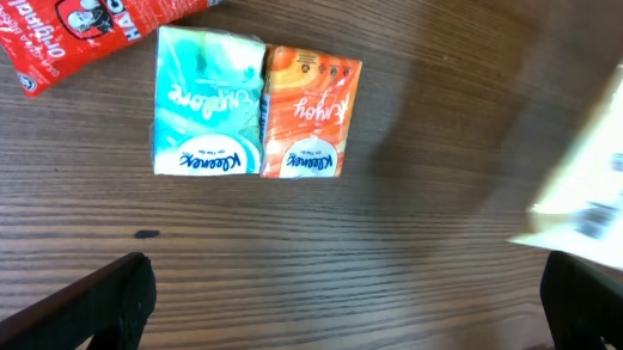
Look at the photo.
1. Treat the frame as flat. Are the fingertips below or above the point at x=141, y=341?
Above.
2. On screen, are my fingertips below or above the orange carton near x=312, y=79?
Below.
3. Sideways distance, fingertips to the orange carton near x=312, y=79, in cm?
Left 1.9 centimetres.
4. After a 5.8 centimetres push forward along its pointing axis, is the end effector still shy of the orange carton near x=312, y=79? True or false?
True.
